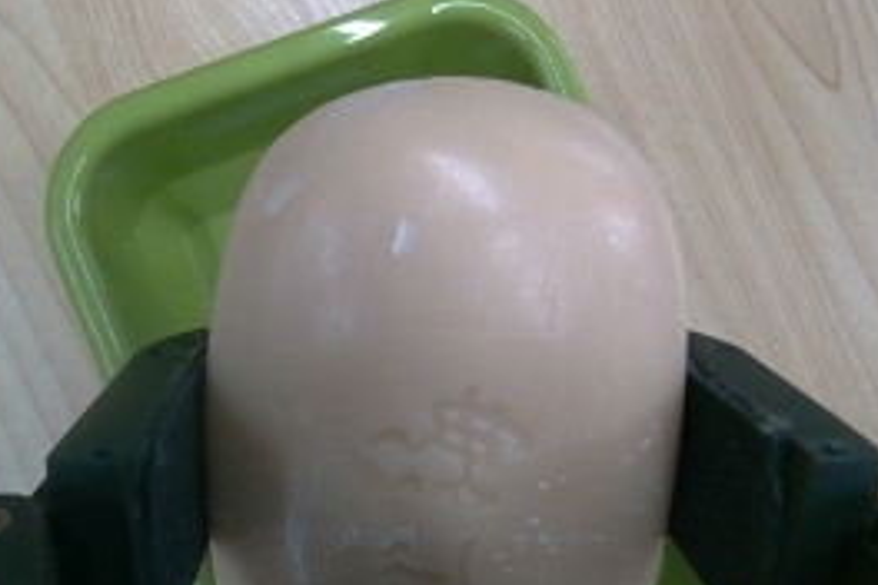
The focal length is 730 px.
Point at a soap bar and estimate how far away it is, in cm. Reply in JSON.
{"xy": [447, 357], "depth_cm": 7.4}
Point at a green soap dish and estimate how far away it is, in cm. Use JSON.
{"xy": [161, 157], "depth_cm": 12.7}
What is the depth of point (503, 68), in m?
0.13
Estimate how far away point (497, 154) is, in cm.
7.5
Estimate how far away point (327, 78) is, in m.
0.13
